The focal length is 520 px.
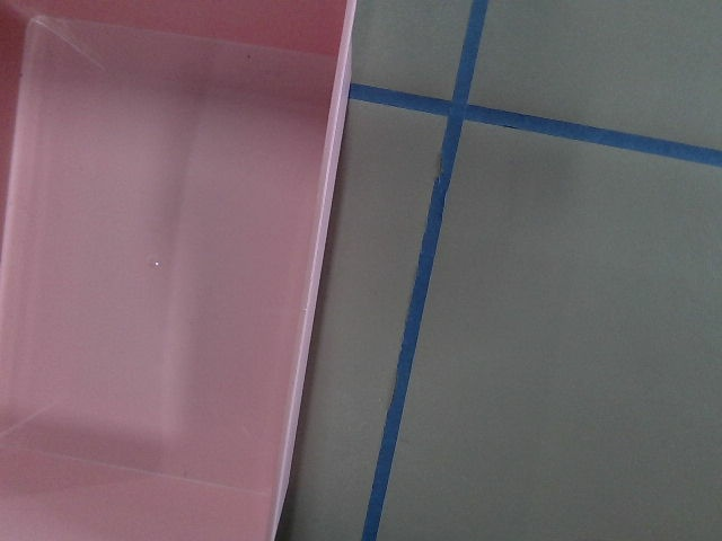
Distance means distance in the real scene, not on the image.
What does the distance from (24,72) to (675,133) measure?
435 millimetres

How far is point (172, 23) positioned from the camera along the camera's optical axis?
1.098 ft

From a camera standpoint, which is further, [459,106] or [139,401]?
[139,401]

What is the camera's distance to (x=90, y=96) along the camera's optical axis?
0.351 m

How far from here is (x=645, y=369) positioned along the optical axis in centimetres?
35.0

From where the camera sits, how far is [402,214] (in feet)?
1.148

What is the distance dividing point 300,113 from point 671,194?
24.9 centimetres

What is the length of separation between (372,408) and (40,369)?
0.236 metres

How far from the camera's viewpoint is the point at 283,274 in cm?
35.5

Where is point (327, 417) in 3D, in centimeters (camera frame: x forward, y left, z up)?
(36.2, 2.4, -10.4)

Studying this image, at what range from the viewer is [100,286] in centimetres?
36.1

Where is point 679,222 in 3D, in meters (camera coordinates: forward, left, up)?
(0.342, -0.208, 0.030)

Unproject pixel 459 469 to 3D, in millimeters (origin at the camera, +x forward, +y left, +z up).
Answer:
(361, -67, -139)

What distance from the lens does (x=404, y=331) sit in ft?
1.167

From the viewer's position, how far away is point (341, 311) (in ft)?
1.170

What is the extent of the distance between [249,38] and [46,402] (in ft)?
0.948

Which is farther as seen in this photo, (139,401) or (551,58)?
(139,401)

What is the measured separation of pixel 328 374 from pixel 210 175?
0.518 ft

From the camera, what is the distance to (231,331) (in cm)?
35.9

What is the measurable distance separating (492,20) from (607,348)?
23.0 cm
